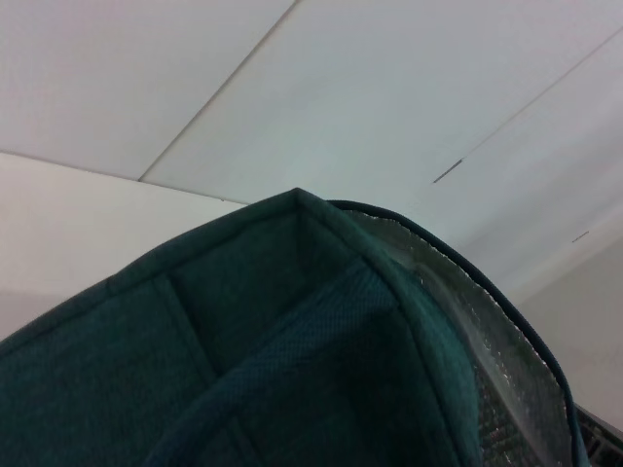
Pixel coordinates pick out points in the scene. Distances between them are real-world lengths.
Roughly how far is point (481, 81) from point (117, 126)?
35.0cm

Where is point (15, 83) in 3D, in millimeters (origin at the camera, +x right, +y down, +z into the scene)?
(-172, -91, 356)

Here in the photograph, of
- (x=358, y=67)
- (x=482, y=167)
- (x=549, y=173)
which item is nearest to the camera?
(x=358, y=67)

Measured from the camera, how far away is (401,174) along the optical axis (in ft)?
2.222

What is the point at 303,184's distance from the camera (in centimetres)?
60.2

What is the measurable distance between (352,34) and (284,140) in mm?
116

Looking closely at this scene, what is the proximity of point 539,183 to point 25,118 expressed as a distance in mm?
754

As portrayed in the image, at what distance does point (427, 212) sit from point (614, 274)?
1.004m

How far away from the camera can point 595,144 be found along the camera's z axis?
2.855 feet

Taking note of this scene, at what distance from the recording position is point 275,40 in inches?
16.25

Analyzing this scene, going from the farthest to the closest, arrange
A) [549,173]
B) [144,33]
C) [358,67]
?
[549,173], [358,67], [144,33]

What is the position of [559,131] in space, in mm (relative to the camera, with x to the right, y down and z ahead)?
(328, -135, 773)

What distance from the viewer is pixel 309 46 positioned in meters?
0.432

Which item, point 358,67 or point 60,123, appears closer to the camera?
point 60,123

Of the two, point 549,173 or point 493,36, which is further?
point 549,173

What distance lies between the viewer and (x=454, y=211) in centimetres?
85.4

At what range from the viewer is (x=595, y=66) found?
25.94 inches

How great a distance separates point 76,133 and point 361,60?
22.2cm

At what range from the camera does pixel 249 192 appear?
1.873ft

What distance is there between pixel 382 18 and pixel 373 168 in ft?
0.705

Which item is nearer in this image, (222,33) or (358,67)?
(222,33)

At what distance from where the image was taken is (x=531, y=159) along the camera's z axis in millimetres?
810

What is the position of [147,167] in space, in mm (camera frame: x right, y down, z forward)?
(-126, -55, 476)
